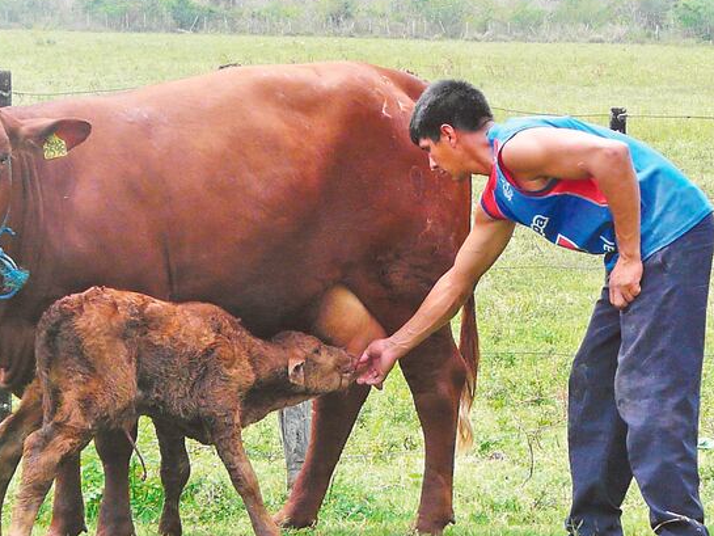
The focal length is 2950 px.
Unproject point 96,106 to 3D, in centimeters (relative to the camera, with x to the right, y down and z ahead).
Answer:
(-132, -82, 1494)

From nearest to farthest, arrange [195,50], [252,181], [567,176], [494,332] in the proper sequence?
[567,176] → [252,181] → [494,332] → [195,50]

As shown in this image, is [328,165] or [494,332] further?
[494,332]

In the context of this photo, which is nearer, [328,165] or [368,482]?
[328,165]

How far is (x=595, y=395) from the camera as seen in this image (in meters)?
14.1

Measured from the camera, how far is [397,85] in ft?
53.8

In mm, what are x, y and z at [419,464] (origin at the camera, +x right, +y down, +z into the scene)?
(423, 1321, 19845)

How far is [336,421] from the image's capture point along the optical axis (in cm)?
1693

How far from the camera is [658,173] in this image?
13.1 meters

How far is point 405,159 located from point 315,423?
199 centimetres

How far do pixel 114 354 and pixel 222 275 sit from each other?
5.46ft

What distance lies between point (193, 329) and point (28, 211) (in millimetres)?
972

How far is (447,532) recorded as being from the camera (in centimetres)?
1588

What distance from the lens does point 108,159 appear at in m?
14.5

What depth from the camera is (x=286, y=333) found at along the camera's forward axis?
15.4m

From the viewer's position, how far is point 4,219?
44.8 feet

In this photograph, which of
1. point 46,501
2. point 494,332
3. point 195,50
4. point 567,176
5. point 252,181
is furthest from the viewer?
point 195,50

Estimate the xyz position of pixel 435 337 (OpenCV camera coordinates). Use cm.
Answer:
(43, 38, 1632)

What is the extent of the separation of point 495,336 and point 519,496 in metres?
9.02

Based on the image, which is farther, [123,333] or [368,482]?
[368,482]

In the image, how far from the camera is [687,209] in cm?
1304

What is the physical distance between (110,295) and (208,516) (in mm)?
3794

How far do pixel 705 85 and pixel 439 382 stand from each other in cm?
4889
